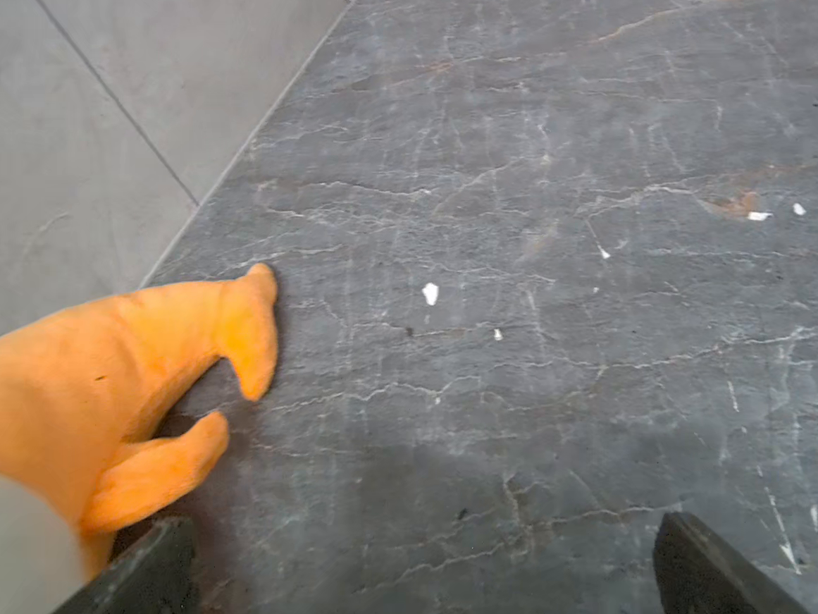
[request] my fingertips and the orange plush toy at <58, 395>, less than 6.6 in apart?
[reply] Yes
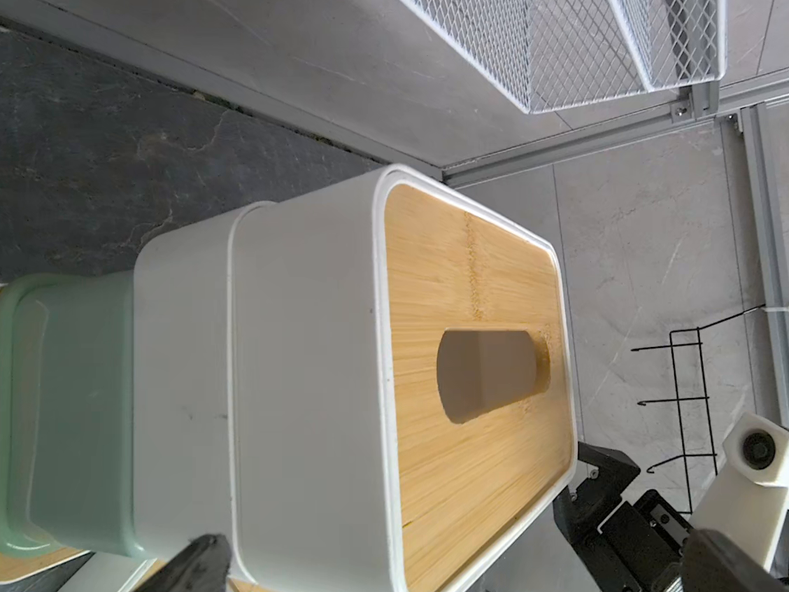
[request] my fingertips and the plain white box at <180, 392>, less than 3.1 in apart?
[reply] No
